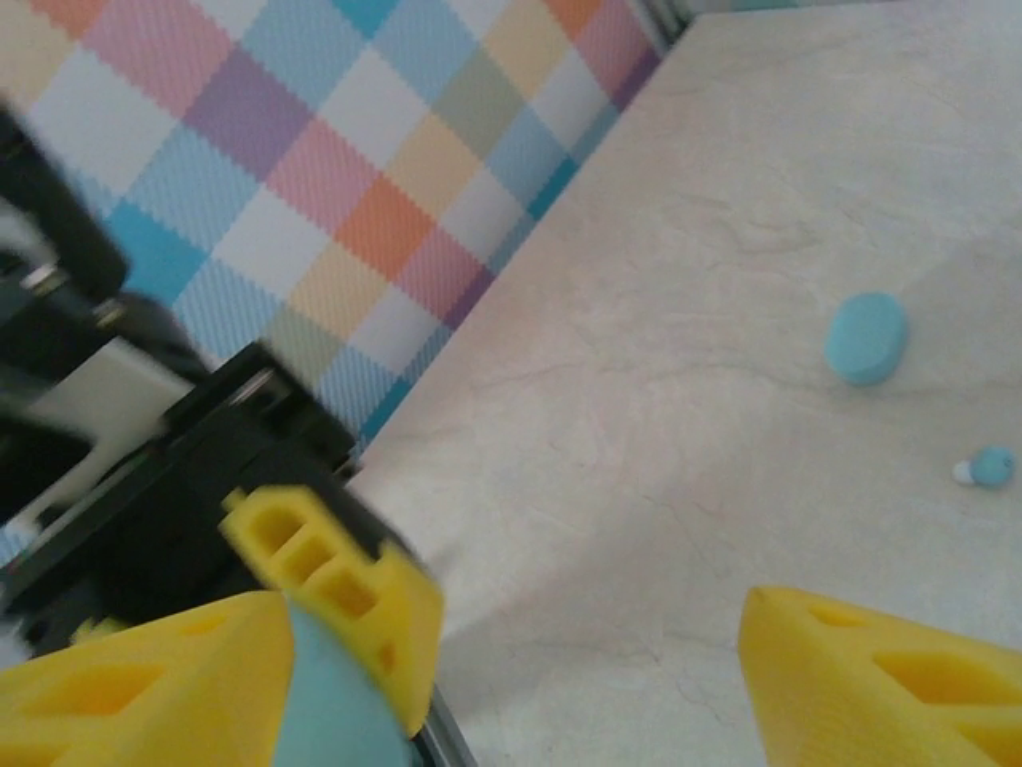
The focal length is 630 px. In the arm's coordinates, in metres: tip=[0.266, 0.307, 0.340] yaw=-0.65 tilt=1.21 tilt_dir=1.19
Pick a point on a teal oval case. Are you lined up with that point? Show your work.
Teal oval case: pixel (867, 336)
Spot straight below the gripper: below the picture
Error right in the picture ≈ 0.067 m
Error up in the picture ≈ 0.238 m
Picture right, in the arm's axes = (cos(yaw), sin(yaw)) = (cos(-0.65), sin(-0.65)) = (0.796, -0.605)
Picture up, in the arm's axes = (-sin(yaw), cos(yaw)) = (0.605, 0.796)
Move = error right × picture right + error up × picture up = 0.067 × (0.796, -0.605) + 0.238 × (0.605, 0.796) = (0.197, 0.149) m
Target = tip + move = (0.266, 0.307) + (0.197, 0.149) = (0.463, 0.456) m
Distance to move = √(0.197² + 0.149²) = 0.247 m
Lined up (within 0.02 m)? 0.247 ≥ 0.02, so no
